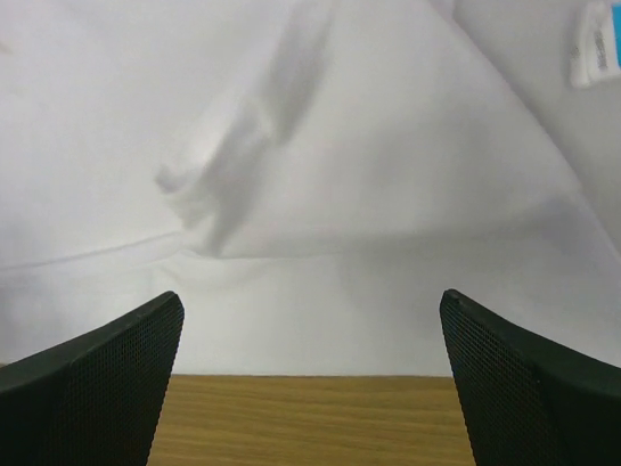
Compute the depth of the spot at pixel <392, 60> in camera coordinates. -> The spot at pixel <392, 60> sits 18.0 cm from the camera.
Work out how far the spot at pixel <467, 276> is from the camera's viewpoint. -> The camera sees the spot at pixel <467, 276> at a depth of 19.1 cm.
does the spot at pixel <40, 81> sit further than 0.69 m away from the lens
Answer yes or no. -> No.
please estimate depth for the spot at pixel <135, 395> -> The spot at pixel <135, 395> has a depth from the camera of 11.4 cm.
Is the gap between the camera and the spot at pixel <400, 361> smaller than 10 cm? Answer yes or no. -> No.
